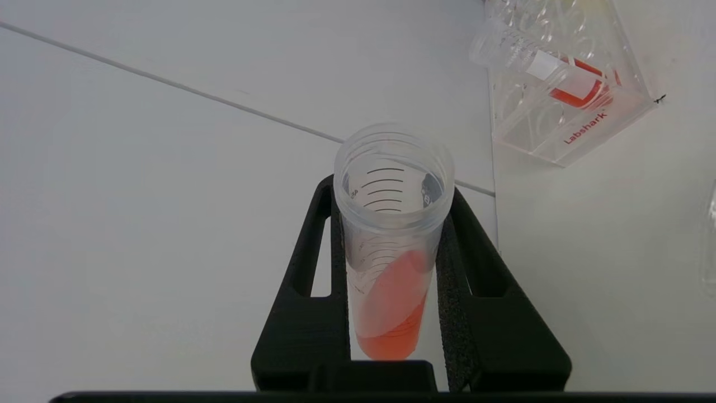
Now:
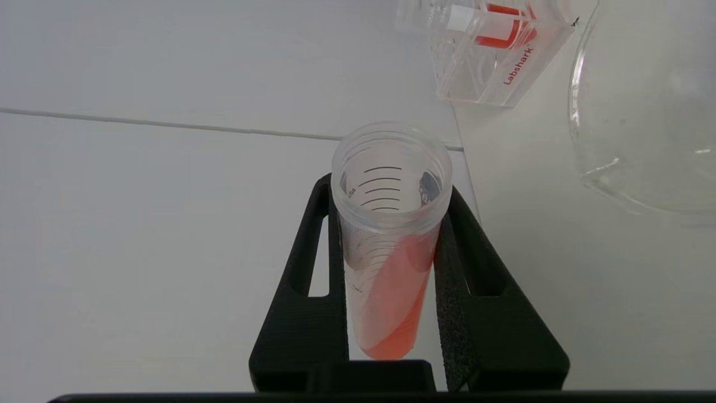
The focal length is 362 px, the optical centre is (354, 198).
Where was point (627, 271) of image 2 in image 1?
[665, 376]
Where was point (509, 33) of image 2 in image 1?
[586, 93]
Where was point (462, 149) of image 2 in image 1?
[494, 194]
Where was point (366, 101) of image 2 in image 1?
[408, 121]
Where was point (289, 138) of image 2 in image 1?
[324, 140]
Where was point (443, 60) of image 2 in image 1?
[508, 102]
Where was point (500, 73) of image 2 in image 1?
[564, 130]
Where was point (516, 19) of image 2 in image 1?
[599, 80]
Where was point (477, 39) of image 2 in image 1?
[553, 91]
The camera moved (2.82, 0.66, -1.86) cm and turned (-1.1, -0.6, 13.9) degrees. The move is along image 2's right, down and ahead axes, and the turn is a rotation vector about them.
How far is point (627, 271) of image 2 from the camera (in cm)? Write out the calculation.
Same point in image 1: (665, 376)
Lens distortion: small
With the camera's turn undone = (665, 376) rotated by (1.1, 0.6, -13.9) degrees = (702, 289)
Disparity in x = 702 − 627 = 75 px
Pixels from centre = 702 − 354 = 348 px
Depth = (focal length × move right − pixels from centre × move ahead) ÷ disparity = (362 × 2.82 − 348 × (-1.86)) ÷ 75 = (1020.84 − (-647.28)) ÷ 75 = 1668.12 ÷ 75 = 22.2 cm
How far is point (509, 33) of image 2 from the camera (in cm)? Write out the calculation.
Same point in image 1: (586, 93)
Lens distortion: small
With the camera's turn undone = (586, 93) rotated by (1.1, 0.6, -13.9) degrees = (560, 31)
Disparity in x = 560 − 509 = 51 px
Pixels from centre = 560 − 354 = 206 px
Depth = (focal length × move right − pixels from centre × move ahead) ÷ disparity = (362 × 2.82 − 206 × (-1.86)) ÷ 51 = (1020.84 − (-383.16)) ÷ 51 = 1404 ÷ 51 = 27.5 cm
